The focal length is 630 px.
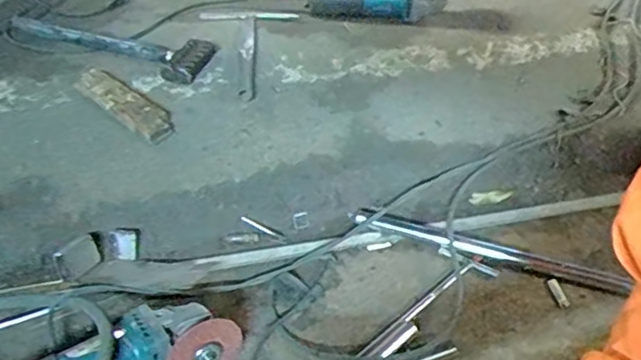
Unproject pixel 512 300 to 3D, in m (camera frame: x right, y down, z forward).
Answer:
(0.219, 0.138, 0.724)

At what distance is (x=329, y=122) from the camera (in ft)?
2.970

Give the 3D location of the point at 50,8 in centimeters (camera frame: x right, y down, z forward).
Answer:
(-50.5, -32.0, 118.1)

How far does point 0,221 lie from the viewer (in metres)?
0.777

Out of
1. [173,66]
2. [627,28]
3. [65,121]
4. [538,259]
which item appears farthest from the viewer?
[627,28]

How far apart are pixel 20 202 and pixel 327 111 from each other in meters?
0.428

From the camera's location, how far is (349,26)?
109.9 cm

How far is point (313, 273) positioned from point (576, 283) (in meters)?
0.310

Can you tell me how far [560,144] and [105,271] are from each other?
62.5cm

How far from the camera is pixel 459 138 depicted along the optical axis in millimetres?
877

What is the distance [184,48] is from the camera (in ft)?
3.297

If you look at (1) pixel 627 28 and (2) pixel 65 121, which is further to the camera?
(1) pixel 627 28

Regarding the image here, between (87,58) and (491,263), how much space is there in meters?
0.690

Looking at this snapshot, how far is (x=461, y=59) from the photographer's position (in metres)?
1.023

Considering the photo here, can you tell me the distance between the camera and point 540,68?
100.9cm

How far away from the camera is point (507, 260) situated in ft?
2.526

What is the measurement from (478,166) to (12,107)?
67.2 cm

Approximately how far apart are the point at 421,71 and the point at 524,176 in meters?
0.250

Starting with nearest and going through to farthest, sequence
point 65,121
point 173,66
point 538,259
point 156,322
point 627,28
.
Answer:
1. point 156,322
2. point 538,259
3. point 65,121
4. point 173,66
5. point 627,28

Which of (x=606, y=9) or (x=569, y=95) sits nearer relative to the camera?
(x=569, y=95)

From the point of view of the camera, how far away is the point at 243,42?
3.465 feet

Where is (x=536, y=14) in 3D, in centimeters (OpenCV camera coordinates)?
(39.0, -29.7, 113.9)

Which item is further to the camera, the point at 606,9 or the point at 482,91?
the point at 606,9
